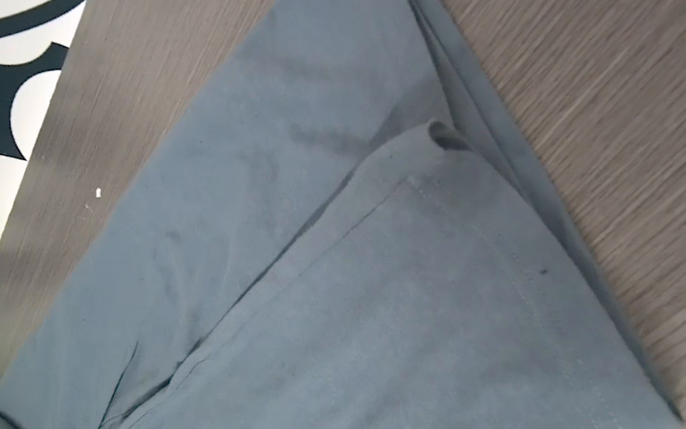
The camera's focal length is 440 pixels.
Estimate the distance between the camera and the spot at pixel (x=294, y=377). In cm, please. Answer: 21.9
How far off is the spot at pixel (x=477, y=240) from whoever took this picture? In cm, please. Answer: 16.6
Ranking the spot at pixel (x=373, y=407) and the spot at pixel (x=186, y=322) by distance from the camera, which comes out farther? Answer: spot at pixel (x=186, y=322)
Checking: how far is the spot at pixel (x=255, y=260) from my camera right now? In cm, please. Answer: 24.3
Q: distance between the spot at pixel (x=334, y=264) and the spot at pixel (x=255, y=260)? In cm, please. Answer: 5.4
Kindly provide the distance between the spot at pixel (x=186, y=322) and the spot at pixel (x=294, y=377). In cm, please. Answer: 9.2
How far is the spot at pixel (x=334, y=264) from me, looking through this camera? In cm, please. Answer: 21.0
What's the range from the camera to the spot at pixel (x=260, y=206)? In cm, please. Answer: 24.3
